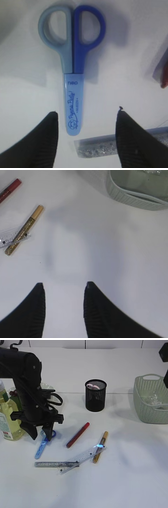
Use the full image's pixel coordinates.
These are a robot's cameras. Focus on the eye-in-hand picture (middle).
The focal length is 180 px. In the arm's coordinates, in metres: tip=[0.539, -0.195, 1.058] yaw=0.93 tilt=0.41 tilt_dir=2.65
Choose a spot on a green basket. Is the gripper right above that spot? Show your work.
Green basket: pixel (137, 195)
Going straight down, the gripper lands at: (69, 259)
Gap right in the image ≈ 0.118 m
Gap up in the image ≈ 0.114 m
Image right, in the arm's axes = (cos(yaw), sin(yaw)) = (cos(0.93), sin(0.93)) = (0.598, 0.802)
Image up, in the arm's axes = (-sin(yaw), cos(yaw)) = (-0.802, 0.598)
Move = gap right × image right + gap up × image up = 0.118 × (0.598, 0.802) + 0.114 × (-0.802, 0.598) = (-0.021, 0.163) m
Goal = tip + move = (0.539, -0.195) + (-0.021, 0.163) = (0.518, -0.032) m
Distance to move = √((-0.021)² + 0.163²) = 0.164 m
Lined up (within 0.02 m)? 0.164 ≥ 0.02, so no
